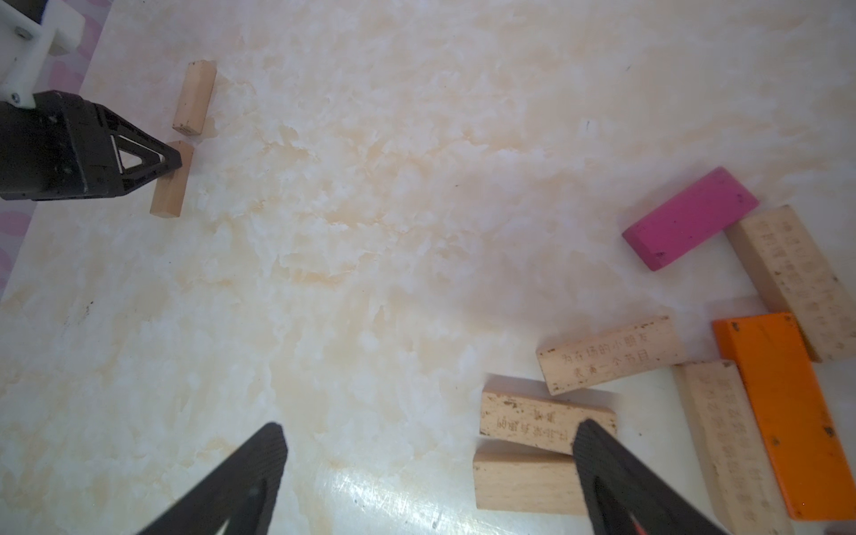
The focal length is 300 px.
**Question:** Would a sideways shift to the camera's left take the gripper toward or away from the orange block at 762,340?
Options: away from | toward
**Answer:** away from

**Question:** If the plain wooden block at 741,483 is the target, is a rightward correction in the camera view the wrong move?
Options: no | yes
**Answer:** no

